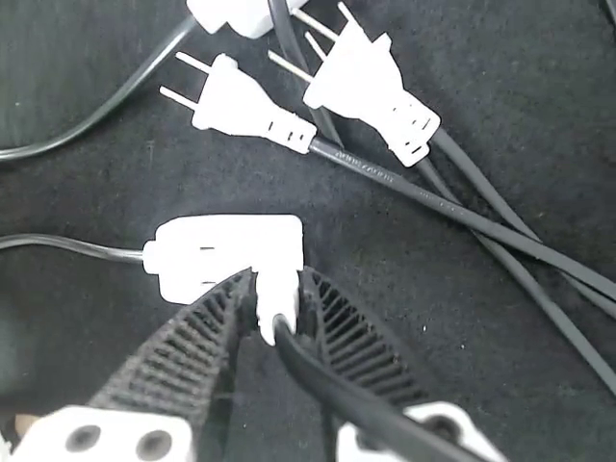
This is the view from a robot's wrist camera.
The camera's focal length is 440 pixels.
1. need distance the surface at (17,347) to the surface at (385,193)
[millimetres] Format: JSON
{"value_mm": 175}
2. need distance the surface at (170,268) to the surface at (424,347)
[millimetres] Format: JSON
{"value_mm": 97}
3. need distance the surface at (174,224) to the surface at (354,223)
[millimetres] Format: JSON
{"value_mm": 65}
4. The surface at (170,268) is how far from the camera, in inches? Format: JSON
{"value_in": 6.1}
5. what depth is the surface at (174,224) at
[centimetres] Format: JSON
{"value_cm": 15.8}
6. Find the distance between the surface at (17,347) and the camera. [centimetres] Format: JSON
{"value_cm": 19.6}
